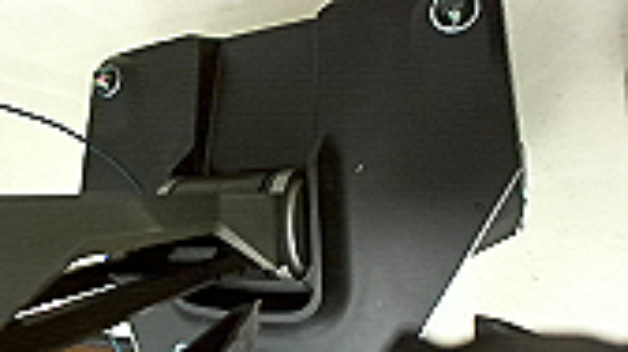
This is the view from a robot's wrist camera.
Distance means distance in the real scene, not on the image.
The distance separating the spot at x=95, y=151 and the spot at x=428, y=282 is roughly 548 mm.
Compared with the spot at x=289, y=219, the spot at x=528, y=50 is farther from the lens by 270 mm.
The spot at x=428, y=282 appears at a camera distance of 370 mm.
